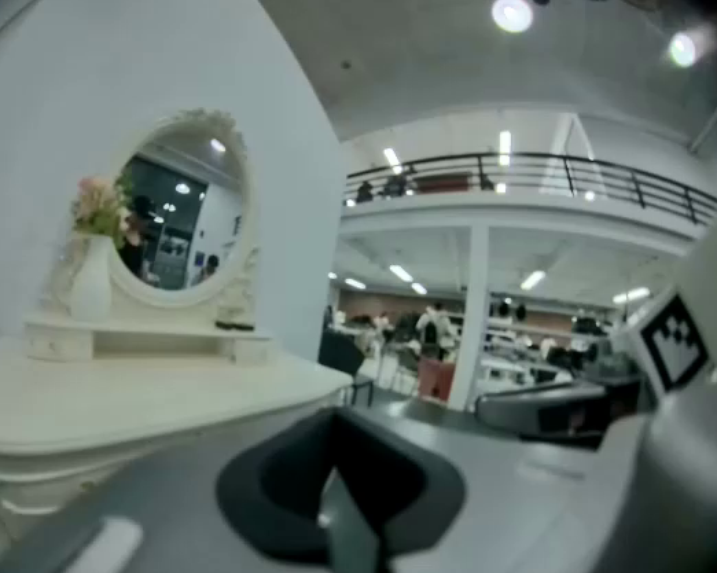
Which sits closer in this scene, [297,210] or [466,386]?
[297,210]

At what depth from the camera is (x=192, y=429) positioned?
21.8 cm

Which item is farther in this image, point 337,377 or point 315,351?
point 315,351

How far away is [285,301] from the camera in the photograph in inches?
37.94

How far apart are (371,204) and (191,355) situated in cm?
314.1

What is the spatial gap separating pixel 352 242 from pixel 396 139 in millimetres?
2678

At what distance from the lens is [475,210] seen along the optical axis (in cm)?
258.8

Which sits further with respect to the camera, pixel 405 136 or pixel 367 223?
pixel 405 136

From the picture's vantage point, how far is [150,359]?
36.3cm

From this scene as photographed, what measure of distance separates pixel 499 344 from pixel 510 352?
180mm

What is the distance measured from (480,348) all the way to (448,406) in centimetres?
84.6

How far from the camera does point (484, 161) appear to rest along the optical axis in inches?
112.67

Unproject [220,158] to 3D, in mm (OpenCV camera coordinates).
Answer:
(-491, -488, 609)

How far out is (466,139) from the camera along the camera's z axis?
354.9cm

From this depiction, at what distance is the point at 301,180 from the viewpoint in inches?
38.89

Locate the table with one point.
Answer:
(125, 395)

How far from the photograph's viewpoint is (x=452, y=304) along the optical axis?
5.250 m

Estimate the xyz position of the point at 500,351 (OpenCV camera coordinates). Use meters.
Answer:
(1.848, 0.788, 2.371)
